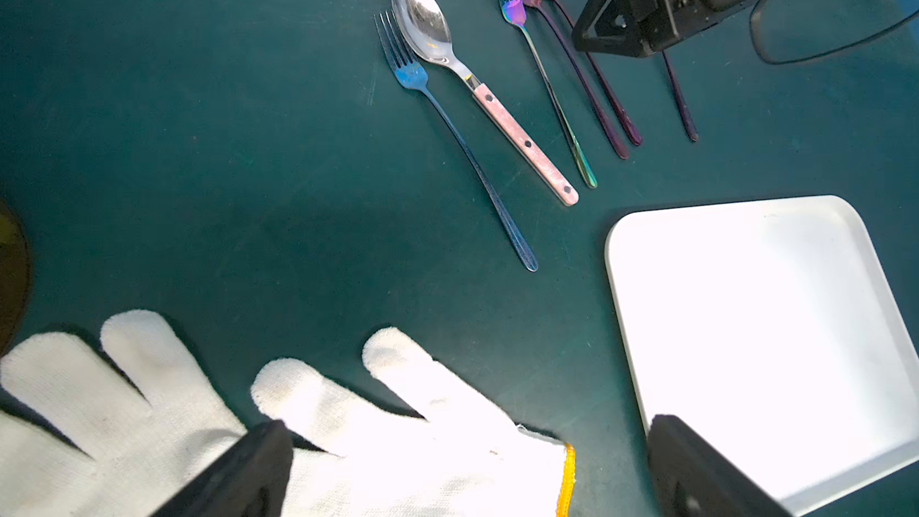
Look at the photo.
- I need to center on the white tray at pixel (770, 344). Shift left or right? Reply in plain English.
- Right, that's it.
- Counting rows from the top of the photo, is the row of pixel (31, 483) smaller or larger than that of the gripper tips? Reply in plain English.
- The row number is larger for pixel (31, 483).
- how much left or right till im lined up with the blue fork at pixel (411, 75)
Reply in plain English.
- Looks like 0.045 m left.
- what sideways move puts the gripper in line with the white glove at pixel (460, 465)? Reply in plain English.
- Should be 0.006 m left.
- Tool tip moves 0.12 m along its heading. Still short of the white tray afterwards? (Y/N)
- Y.
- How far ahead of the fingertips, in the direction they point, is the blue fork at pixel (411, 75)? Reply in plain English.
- The blue fork at pixel (411, 75) is 0.234 m ahead.
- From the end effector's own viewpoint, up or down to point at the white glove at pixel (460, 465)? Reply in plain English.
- Down.
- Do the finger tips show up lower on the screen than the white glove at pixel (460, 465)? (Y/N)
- N.
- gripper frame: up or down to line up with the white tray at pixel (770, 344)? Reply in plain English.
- For pointing at the white tray at pixel (770, 344), the required vertical shift in the end effector's frame is down.
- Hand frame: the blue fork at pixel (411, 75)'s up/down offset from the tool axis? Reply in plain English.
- Move 0.043 m up.
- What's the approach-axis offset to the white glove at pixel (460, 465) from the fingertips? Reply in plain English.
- About 0.068 m along the axis.
